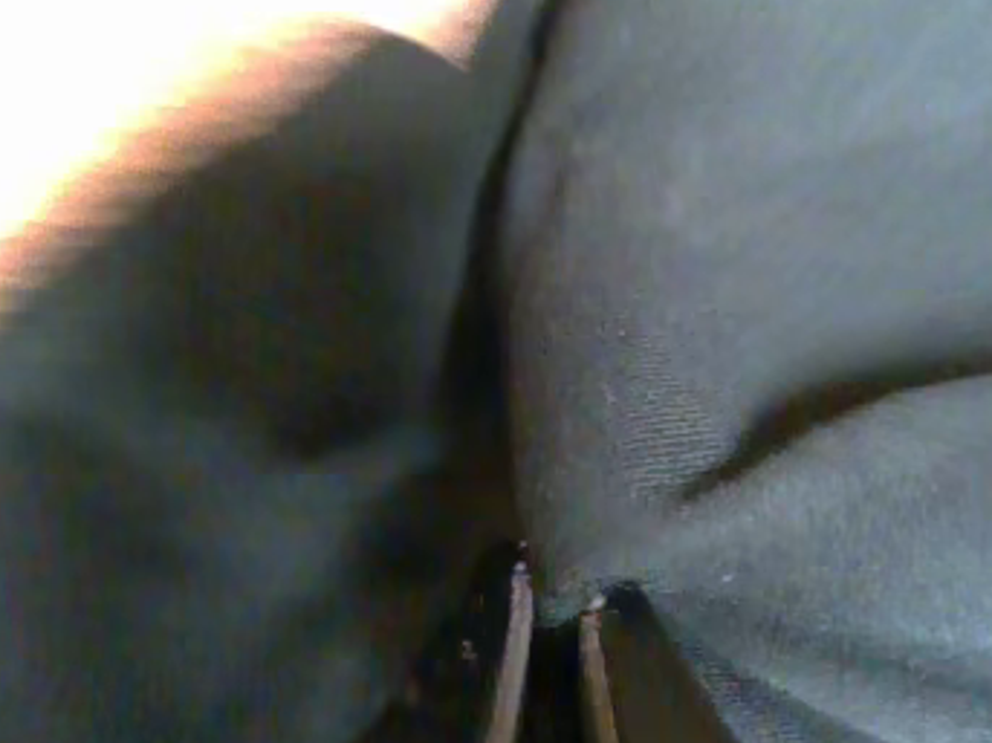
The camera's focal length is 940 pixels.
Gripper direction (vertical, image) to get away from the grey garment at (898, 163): down.
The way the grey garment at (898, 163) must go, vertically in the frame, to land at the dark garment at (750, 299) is down.
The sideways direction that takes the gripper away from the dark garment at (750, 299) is left.
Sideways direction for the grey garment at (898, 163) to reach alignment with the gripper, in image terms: left.
